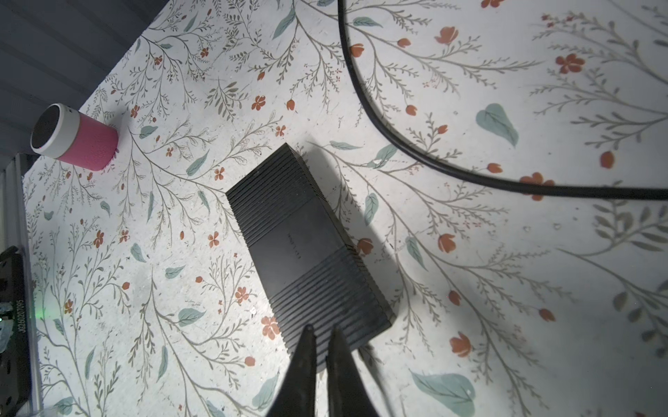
Operator: When you look at this picture and think about how far things are from the camera, which would you say is nearer, the point at x=181, y=130 or the black switch at x=307, y=238?
Robot: The black switch at x=307, y=238.
Operator: how far away is the point at x=250, y=248 from the camera in this shot
(Unit: inches) No need to be exact.
Robot: 7 inches.
Operator: Which sits in front relative to the camera, the point at x=347, y=155 or the point at x=447, y=361?
Robot: The point at x=447, y=361.
Operator: the point at x=520, y=228 further than 10 inches from cam
Robot: No.
Operator: Which has the larger distance to the camera, the point at x=46, y=21 or the point at x=419, y=311?
Robot: The point at x=46, y=21.
Operator: dist the black switch at x=307, y=238 to the point at x=46, y=21? (Unit: inches) No need to be exact.
Robot: 21 inches.
Operator: What's the 3D distance the point at x=181, y=130 to the point at x=447, y=361? (Unit: inches) No need to be exact.
Robot: 13 inches.
